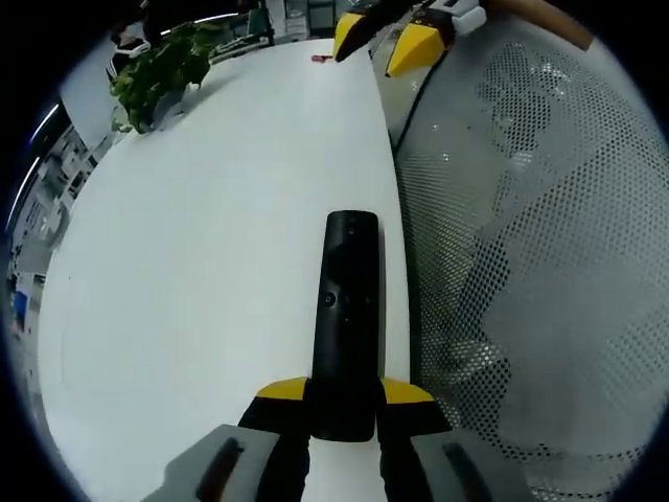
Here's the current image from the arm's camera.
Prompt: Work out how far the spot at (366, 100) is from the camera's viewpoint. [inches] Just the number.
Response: 10.5

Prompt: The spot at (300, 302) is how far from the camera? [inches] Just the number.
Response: 5.8

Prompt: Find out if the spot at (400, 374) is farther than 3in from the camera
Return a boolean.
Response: True

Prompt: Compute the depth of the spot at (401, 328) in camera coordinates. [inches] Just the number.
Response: 5.4

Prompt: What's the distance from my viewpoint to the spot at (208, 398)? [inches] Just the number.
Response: 4.7

